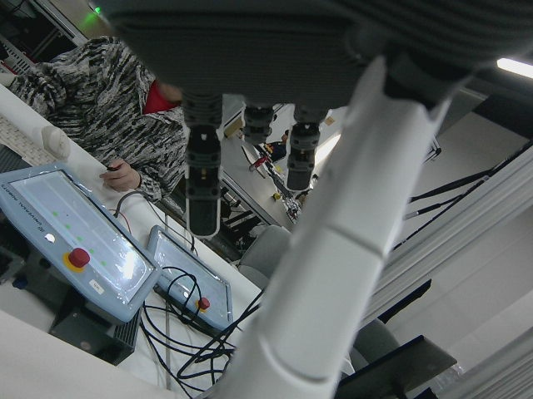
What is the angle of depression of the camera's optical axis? ~9 deg.
